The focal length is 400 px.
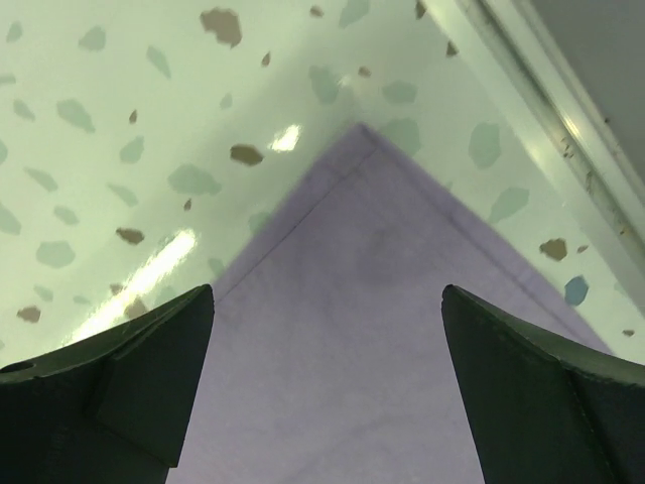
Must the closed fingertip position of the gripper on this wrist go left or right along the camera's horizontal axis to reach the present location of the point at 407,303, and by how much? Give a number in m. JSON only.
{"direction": "right", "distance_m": 0.039}

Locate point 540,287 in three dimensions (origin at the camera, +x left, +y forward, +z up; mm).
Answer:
(-103, 194, -19)

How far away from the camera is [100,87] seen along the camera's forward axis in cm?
16.0

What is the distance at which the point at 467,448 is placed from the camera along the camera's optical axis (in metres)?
0.223

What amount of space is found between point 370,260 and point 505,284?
0.223 feet

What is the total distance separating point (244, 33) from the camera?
0.510ft

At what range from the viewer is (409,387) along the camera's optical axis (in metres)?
0.209

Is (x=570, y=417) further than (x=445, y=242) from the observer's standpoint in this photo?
No

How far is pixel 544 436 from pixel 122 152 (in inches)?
6.99

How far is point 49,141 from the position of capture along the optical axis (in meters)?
0.166

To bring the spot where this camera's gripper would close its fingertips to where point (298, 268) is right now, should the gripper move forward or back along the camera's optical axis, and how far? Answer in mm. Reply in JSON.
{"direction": "forward", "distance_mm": 37}

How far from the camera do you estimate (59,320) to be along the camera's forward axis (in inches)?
7.52

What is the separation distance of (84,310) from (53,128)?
0.084 metres

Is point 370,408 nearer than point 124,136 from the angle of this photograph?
No

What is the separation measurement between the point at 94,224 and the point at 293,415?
13.8 centimetres

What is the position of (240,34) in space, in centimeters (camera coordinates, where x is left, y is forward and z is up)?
(3.6, 15.5, 8.4)

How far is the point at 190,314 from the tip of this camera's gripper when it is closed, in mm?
49

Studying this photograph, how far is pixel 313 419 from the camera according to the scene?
0.214 m

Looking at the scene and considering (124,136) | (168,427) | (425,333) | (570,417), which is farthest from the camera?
(425,333)

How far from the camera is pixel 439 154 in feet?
0.565

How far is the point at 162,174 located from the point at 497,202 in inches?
5.88

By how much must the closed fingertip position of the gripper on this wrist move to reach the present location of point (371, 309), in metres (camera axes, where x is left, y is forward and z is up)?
(-0.021, 0.045, -0.012)

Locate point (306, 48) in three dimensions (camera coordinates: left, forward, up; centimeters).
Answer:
(1.0, 15.8, 8.0)

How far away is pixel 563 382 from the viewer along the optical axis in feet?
0.237

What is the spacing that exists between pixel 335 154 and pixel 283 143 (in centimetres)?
2.2

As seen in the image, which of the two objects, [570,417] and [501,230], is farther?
[501,230]

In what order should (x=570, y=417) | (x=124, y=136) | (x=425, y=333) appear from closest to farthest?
(x=570, y=417) → (x=124, y=136) → (x=425, y=333)
